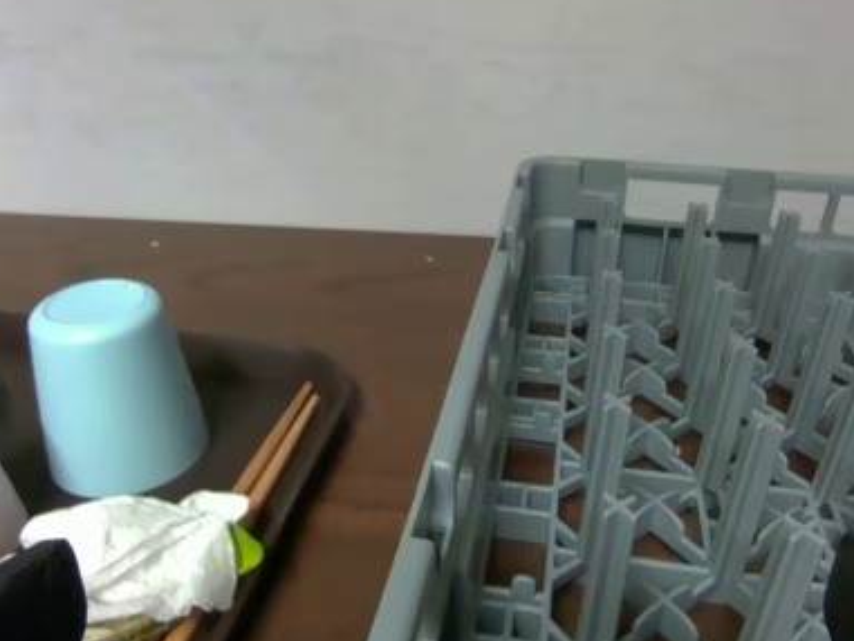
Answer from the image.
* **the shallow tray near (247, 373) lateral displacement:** left by 125 millimetres
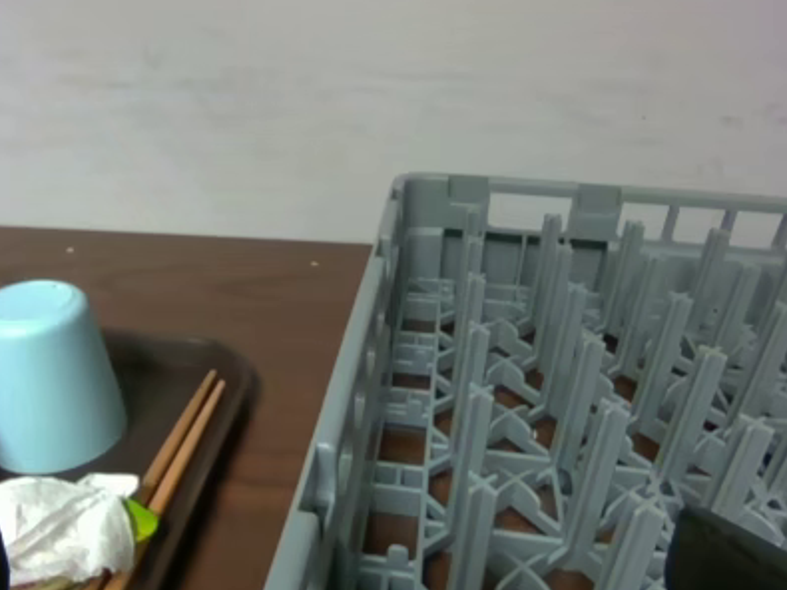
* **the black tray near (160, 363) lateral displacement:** left by 121 millimetres
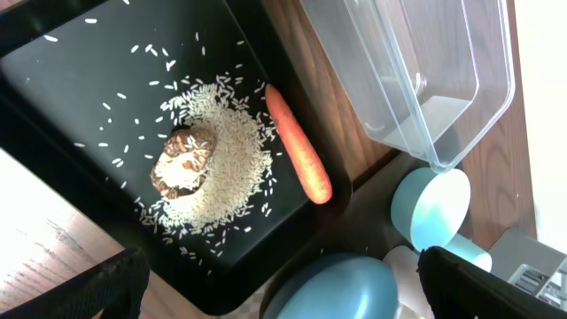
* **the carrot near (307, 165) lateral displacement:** right by 22 millimetres
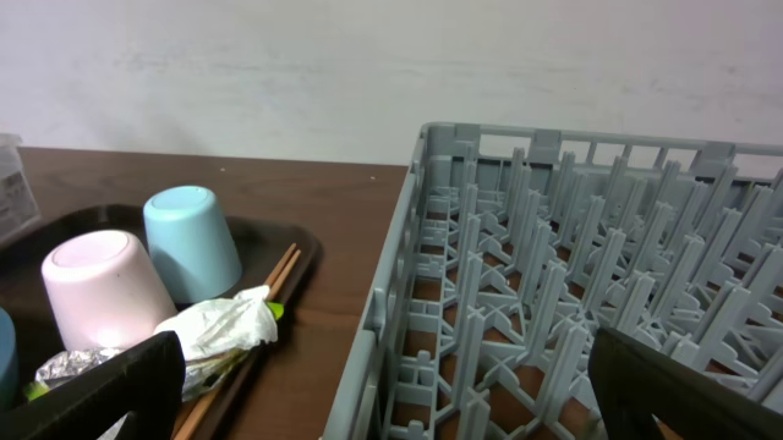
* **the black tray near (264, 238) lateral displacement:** left by 135 millimetres
